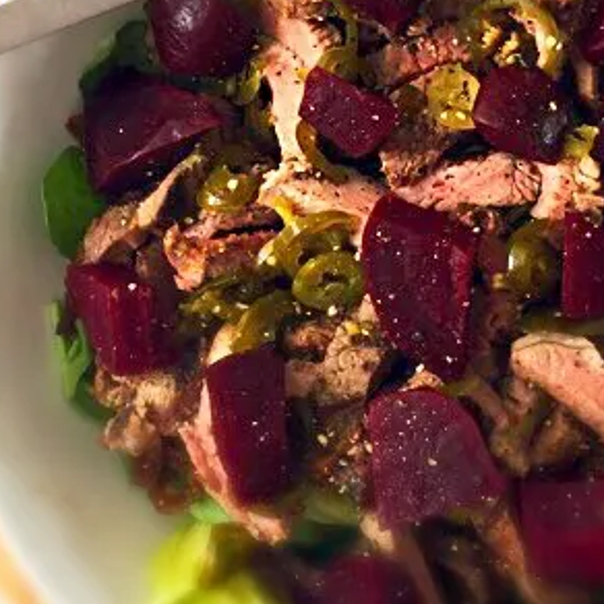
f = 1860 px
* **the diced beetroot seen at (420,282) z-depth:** 16.3 inches
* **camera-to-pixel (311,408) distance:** 16.9 inches
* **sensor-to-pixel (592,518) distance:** 16.4 inches
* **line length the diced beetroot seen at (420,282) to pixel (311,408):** 1.7 inches
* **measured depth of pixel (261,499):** 16.6 inches
